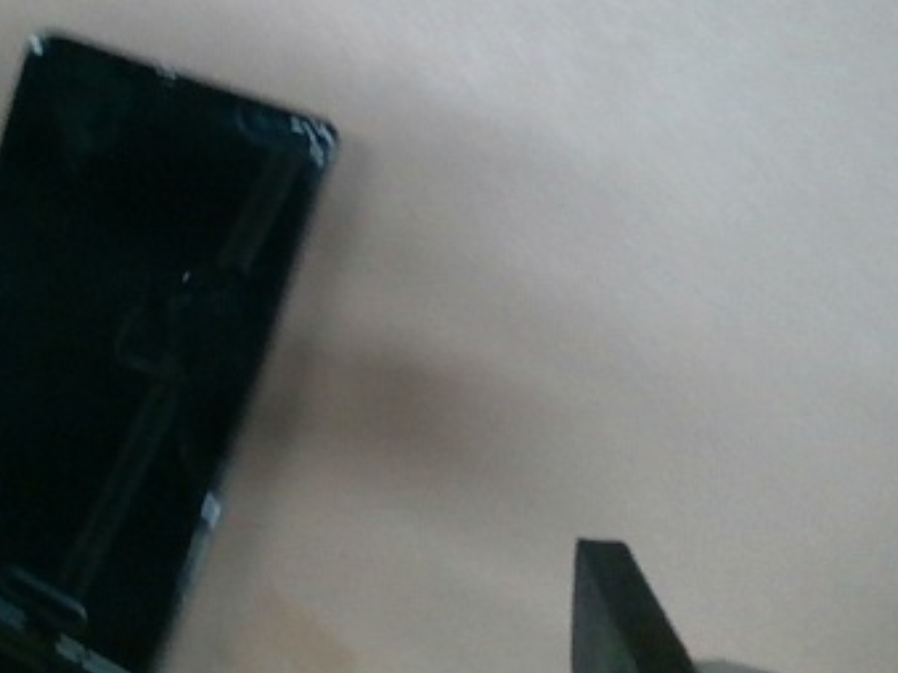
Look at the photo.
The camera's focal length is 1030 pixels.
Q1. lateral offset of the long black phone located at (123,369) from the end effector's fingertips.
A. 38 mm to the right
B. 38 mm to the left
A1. B.

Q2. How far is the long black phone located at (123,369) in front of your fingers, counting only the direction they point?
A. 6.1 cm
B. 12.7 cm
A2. A.

